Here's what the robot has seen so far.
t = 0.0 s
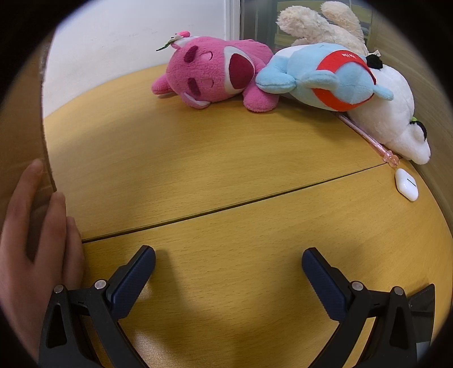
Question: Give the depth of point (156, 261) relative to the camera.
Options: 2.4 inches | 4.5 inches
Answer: 4.5 inches

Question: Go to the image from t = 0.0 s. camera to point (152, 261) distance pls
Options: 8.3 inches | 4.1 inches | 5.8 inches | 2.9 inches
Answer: 4.1 inches

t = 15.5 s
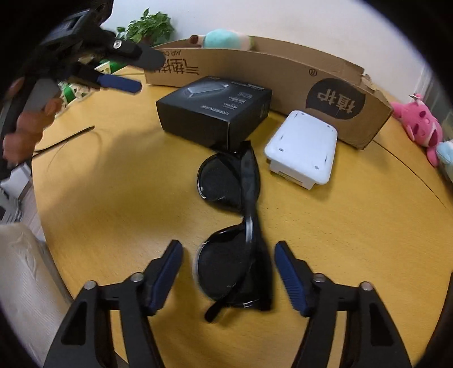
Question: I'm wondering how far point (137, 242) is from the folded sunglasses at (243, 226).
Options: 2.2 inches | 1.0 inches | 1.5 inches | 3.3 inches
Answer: 3.3 inches

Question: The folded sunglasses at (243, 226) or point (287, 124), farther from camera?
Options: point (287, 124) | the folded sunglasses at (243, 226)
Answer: point (287, 124)

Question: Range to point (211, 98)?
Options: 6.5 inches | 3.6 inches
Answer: 6.5 inches

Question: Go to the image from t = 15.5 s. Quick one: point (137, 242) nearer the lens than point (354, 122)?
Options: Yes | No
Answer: Yes

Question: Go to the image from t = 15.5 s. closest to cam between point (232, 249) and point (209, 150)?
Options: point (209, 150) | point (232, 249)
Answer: point (232, 249)

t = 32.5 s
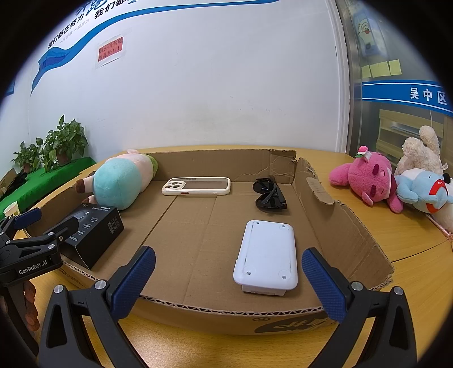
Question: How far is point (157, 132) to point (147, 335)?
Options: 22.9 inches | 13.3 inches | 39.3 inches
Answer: 39.3 inches

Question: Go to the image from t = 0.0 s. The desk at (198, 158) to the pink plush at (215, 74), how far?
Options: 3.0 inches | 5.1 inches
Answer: 5.1 inches

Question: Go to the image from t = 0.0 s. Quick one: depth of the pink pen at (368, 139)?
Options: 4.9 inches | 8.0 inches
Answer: 8.0 inches

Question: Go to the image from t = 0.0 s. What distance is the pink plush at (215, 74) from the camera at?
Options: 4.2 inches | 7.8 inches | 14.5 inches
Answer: 7.8 inches

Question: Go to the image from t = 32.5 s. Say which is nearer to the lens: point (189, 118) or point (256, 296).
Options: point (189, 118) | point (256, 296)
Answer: point (256, 296)

